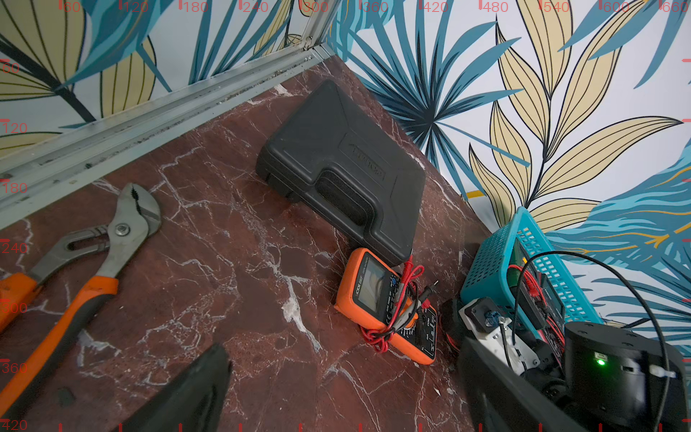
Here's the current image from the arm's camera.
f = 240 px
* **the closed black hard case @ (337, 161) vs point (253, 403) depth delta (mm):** 89
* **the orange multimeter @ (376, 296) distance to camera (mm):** 301
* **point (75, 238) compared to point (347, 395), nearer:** point (75, 238)
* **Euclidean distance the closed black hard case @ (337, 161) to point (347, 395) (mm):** 264
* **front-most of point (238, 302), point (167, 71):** point (238, 302)
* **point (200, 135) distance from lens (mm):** 297
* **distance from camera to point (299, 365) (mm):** 263
